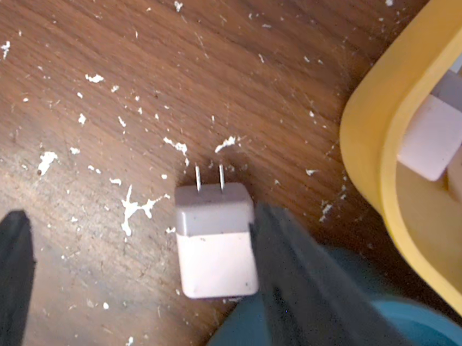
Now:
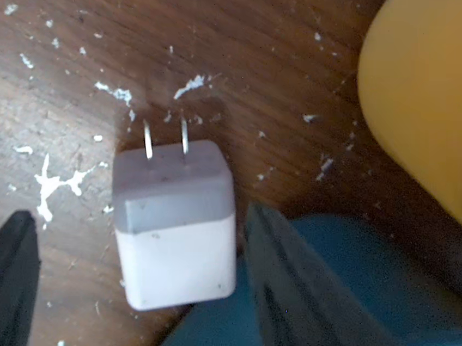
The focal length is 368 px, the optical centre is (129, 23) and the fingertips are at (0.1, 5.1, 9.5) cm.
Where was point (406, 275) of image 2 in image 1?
[392, 292]
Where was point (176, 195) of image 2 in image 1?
[216, 211]
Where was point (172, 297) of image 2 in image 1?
[214, 290]
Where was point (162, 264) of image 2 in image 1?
[207, 262]
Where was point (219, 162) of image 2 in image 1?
[245, 194]
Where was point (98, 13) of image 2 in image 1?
[167, 93]
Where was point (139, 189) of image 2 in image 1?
[191, 206]
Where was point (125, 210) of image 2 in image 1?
[182, 219]
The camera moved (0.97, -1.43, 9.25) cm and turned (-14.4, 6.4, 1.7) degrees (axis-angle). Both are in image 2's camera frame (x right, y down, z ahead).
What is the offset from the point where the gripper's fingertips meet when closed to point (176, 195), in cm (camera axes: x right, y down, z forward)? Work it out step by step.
Match in image 1: (216, 211)
Lens distortion: small
With the camera's turn undone = (216, 211) rotated by (14.4, -6.4, -1.7) degrees = (171, 102)
Shift in y = 102 − 195 = -93 px
Pixels from centre = 102 − 23 = 79 px
Depth = (focal length × move down − pixels from centre × move ahead) ÷ shift = (368 × (-1.43) − 79 × 9.25) ÷ (-93) = (-526.24 − 730.75) ÷ (-93) = -1256.99 ÷ (-93) = 13.5 cm
Right of the camera ≈ 1.7 cm
Down from the camera ≈ 5.9 cm
Offset = (right, down, depth) − fingertips = (1.7, 5.9, 13.5) − (0.1, 5.1, 9.5) = (1.6, 0.8, 4.0) cm
Between the fingers? no
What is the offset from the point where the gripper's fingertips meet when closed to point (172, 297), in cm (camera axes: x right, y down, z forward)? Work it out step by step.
Match in image 1: (214, 290)
Lens distortion: small
With the camera's turn undone = (214, 290) rotated by (14.4, -6.4, -1.7) degrees = (169, 163)
Shift in y = 163 − 297 = -134 px
Pixels from centre = 163 − 23 = 140 px
Depth = (focal length × move down − pixels from centre × move ahead) ÷ shift = (368 × (-1.43) − 140 × 9.25) ÷ (-134) = (-526.24 − 1295) ÷ (-134) = -1821.24 ÷ (-134) = 13.6 cm
Right of the camera ≈ 1.6 cm
Down from the camera ≈ 9.5 cm
Offset = (right, down, depth) − fingertips = (1.6, 9.5, 13.6) − (0.1, 5.1, 9.5) = (1.5, 4.4, 4.1) cm
Between the fingers? no
